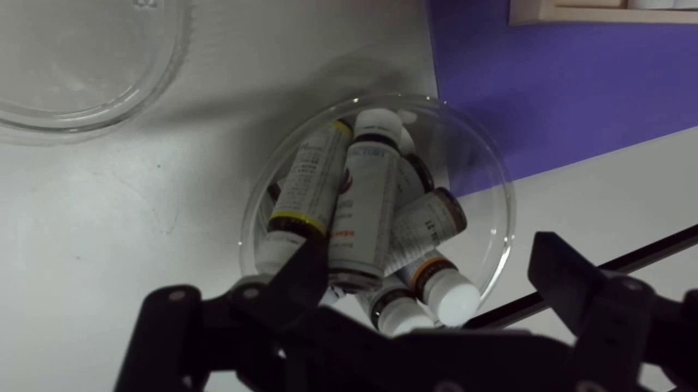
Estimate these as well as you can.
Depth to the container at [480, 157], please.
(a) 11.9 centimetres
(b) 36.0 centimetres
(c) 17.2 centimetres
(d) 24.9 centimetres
d
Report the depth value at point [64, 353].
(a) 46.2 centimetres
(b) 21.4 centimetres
b
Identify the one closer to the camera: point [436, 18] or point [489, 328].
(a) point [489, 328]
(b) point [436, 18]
b
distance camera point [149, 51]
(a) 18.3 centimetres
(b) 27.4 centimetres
a
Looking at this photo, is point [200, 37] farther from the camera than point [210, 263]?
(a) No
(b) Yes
a
